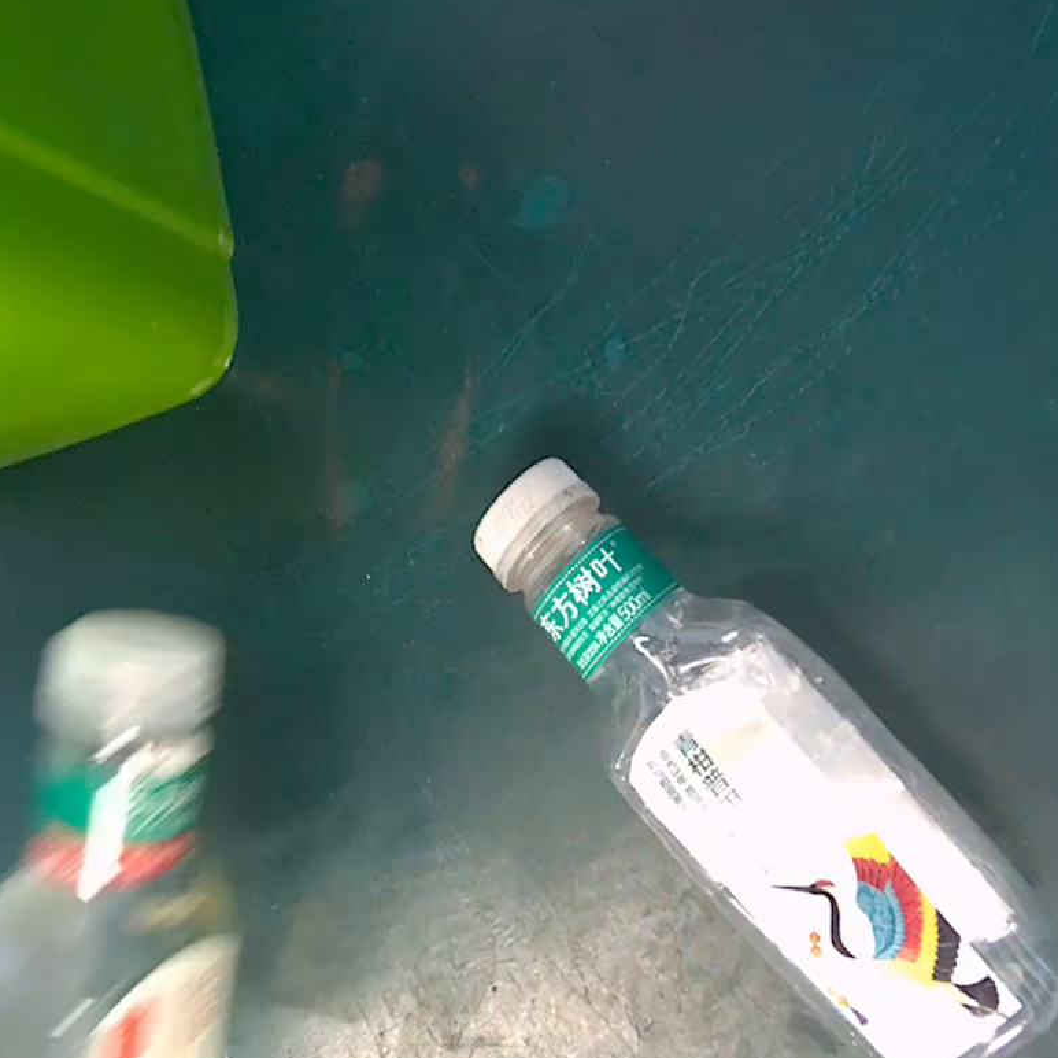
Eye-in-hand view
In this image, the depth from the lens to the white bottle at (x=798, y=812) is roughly 25.8 centimeters.
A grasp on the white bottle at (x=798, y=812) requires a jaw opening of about 6.7 centimeters.
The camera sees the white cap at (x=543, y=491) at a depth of 28.4 centimeters.
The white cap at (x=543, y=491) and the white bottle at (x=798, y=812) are 11.5 centimeters apart.
